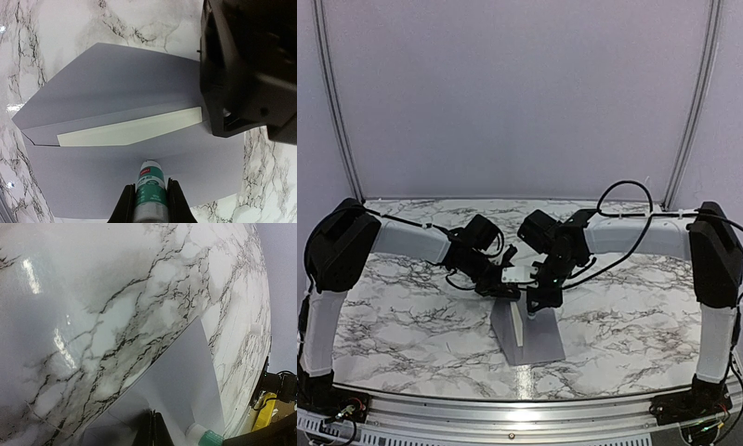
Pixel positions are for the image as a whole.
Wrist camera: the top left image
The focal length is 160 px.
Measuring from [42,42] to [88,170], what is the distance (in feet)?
0.423

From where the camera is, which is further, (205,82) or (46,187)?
(46,187)

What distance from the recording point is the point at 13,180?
140 mm

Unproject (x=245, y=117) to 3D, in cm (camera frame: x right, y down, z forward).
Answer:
(2.4, 0.2, 3.3)

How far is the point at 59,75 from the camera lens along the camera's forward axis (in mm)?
126

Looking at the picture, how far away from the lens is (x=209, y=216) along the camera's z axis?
145 millimetres

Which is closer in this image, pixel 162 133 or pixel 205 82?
pixel 205 82

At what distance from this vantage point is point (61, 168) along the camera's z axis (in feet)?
0.447

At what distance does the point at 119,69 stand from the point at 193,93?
6.3 cm

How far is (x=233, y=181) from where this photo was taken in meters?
0.139

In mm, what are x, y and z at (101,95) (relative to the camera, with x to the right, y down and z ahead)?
(-35, -12, 128)

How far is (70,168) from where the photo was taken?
13.6cm

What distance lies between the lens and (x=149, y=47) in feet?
0.406

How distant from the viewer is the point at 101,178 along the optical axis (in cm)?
13.7

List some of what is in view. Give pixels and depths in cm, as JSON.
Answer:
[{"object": "glue tube", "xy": [150, 183], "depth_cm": 8.8}, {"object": "bench", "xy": [69, 23], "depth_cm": 12.0}]

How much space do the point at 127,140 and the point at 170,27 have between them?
0.102 metres

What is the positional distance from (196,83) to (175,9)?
0.068 m

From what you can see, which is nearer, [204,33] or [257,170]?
[204,33]
